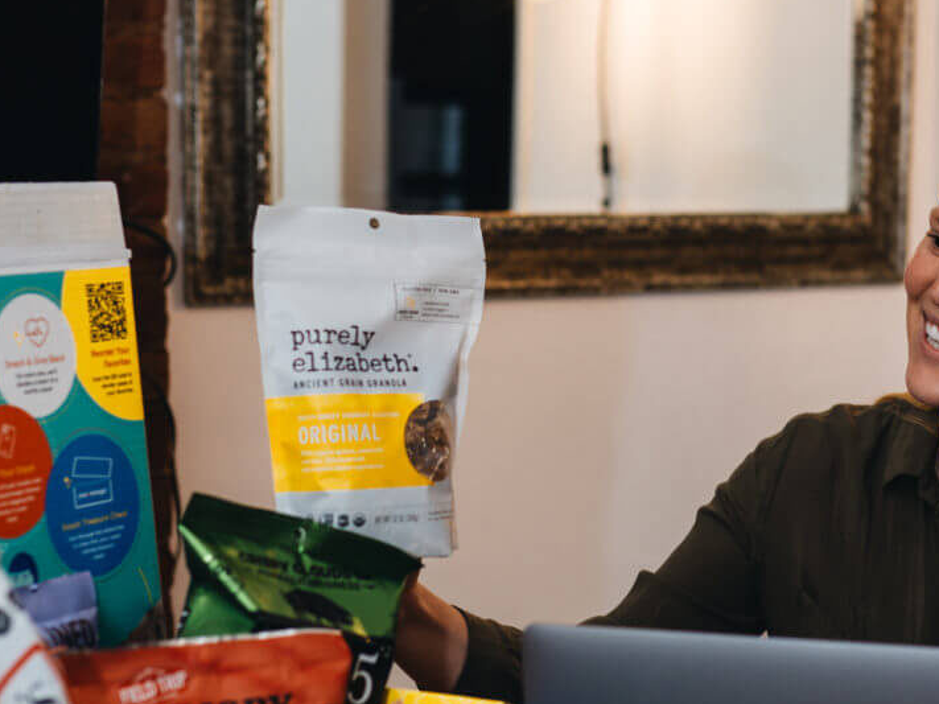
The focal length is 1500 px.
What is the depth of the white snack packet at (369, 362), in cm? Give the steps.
Opposite edges: (382, 211), (382, 542)
Real size ≈ 20.2 cm
Apparent size = 542 − 211 = 331 px
Depth = focal length × real size ÷ apparent size = 1500 × 20.2 ÷ 331 = 91.5 cm
